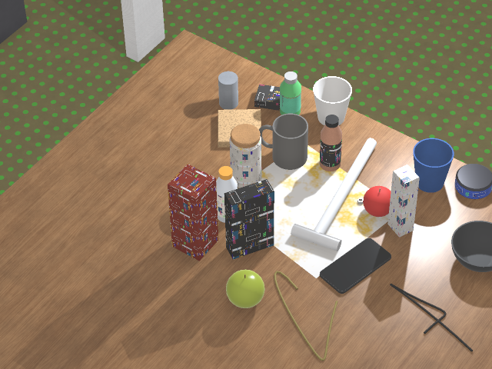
**Question:** What distance is there between the box at column 267, row 97 and the jar at column 245, row 154?
**Answer:** 0.30 m

**Question:** Is the spot at pixel column 105, row 16 farther from the camera than the bowl at column 473, row 245?
**Answer:** Yes

**Question:** How far does the camera sit from the box at column 267, row 97?
**Answer:** 3.39 m

**Question:** How far is the spot at pixel column 455, row 256 from the bowl at column 473, row 245?
**Answer:** 0.08 m

**Question:** What's the camera depth reading for the spot at pixel column 375, row 196?
**Answer:** 3.12 m

